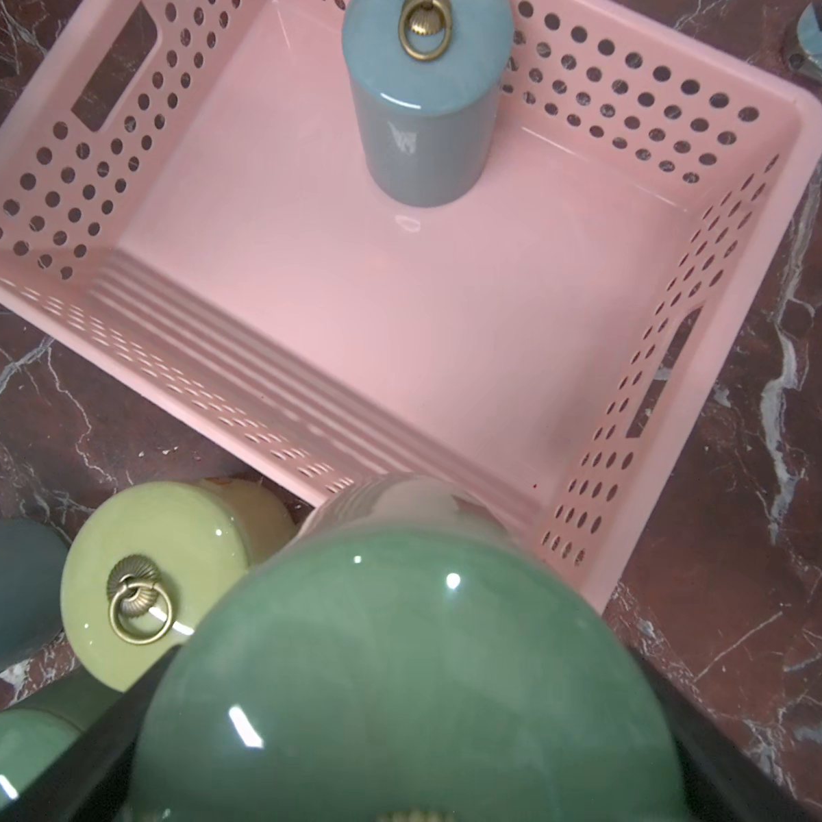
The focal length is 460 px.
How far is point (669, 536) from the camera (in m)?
0.265
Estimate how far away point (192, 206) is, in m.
0.301
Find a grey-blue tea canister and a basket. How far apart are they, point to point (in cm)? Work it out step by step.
Grey-blue tea canister: at (425, 49), depth ~ 20.4 cm
Basket: at (493, 340), depth ~ 28.1 cm
Gap in the image plane ~ 11.9 cm
Depth gap = 28.1 - 20.4 = 7.7 cm
Distance = sqrt(gap in the image plane**2 + depth gap**2) = sqrt(11.9**2 + 7.7**2) = 14.2 cm
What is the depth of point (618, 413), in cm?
23.8
